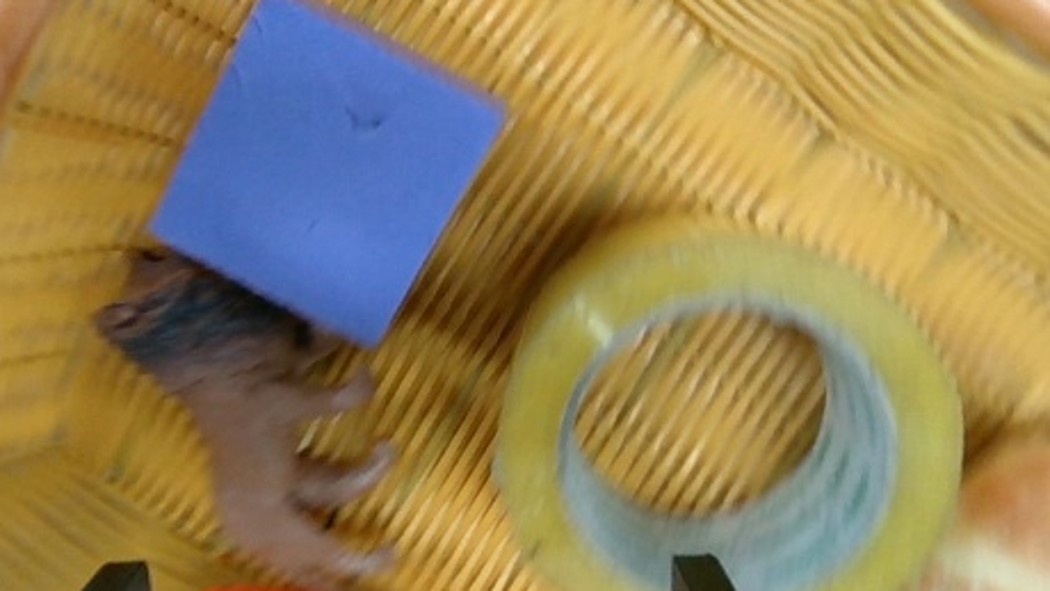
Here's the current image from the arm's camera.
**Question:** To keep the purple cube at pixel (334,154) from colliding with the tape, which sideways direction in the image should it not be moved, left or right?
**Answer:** right

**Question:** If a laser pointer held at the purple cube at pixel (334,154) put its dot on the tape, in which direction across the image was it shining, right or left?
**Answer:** right

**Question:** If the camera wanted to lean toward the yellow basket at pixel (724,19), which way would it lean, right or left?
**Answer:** right

